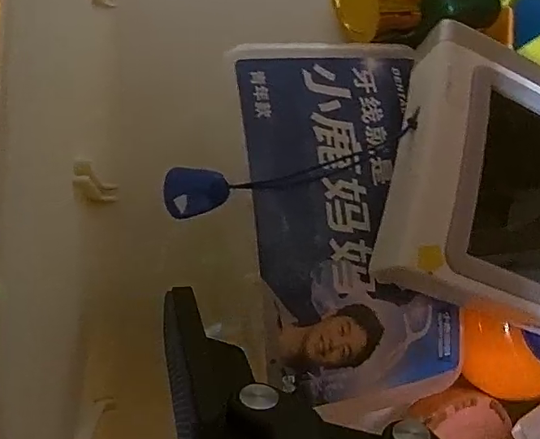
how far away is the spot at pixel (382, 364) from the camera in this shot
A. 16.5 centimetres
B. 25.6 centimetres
A
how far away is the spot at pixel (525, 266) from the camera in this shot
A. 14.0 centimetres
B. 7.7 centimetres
A
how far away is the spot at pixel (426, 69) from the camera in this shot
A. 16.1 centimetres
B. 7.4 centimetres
A
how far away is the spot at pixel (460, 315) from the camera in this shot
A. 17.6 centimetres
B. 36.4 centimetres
A
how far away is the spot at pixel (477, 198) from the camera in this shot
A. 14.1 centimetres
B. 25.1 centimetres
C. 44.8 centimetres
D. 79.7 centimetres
A
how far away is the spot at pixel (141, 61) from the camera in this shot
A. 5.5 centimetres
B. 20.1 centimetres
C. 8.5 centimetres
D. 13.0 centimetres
B
